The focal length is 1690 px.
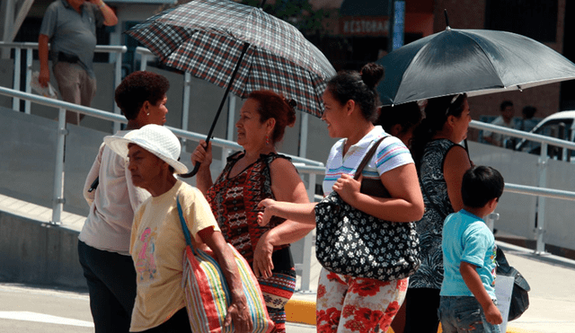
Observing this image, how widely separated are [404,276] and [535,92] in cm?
4130

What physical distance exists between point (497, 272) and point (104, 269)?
195 cm

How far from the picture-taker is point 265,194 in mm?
7867

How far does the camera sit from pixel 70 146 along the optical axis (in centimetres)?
1661

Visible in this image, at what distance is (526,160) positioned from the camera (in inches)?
829

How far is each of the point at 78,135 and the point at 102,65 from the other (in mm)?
6748

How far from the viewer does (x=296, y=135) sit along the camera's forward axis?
22.1 meters

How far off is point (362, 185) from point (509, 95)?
4149 cm

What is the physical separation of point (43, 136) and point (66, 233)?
1.03 meters

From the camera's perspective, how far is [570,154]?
25703mm

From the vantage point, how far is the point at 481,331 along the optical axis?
782 centimetres

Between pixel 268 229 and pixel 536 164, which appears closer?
pixel 268 229

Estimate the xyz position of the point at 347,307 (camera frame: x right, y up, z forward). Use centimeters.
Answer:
(25, -60, 719)

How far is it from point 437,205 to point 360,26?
37331 mm

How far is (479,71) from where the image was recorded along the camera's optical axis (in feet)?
27.6

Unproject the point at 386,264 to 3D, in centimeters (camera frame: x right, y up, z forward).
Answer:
(41, -41, 701)

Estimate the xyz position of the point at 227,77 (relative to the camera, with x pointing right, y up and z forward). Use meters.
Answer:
(-0.35, 0.52, 9.90)

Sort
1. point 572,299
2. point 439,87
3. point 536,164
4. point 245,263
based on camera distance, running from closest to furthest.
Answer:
point 245,263 → point 439,87 → point 572,299 → point 536,164

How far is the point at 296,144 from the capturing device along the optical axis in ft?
72.4

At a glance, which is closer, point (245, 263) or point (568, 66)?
point (245, 263)

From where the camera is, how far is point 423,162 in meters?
8.26

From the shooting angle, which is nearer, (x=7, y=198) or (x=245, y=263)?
(x=245, y=263)

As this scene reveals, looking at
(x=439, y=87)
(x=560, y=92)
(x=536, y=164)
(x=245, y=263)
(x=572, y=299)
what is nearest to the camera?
(x=245, y=263)
